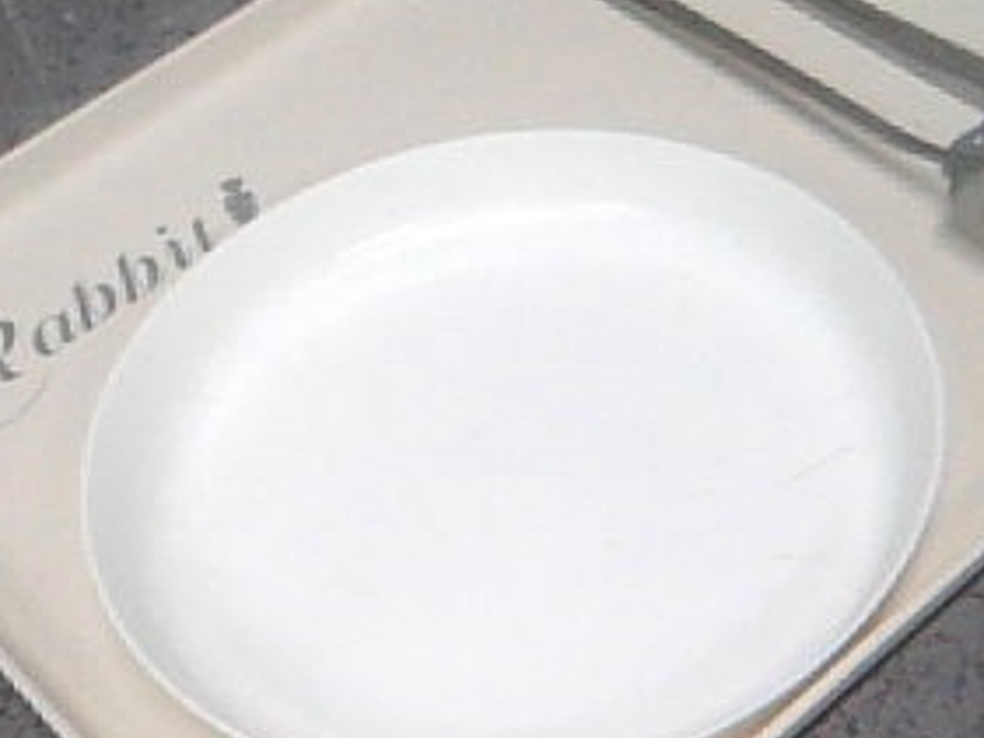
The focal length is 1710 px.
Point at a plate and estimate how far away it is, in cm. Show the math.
Location: (520, 456)
Edges: (85, 465), (940, 465)
Apparent size = 940 − 85 = 855 px
True size ≈ 18.2 cm
Distance = focal length × true size / apparent size = 1710 × 18.2 / 855 = 36.4 cm
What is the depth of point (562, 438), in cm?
38.1
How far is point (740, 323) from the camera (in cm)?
39.3
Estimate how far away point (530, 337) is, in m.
0.400
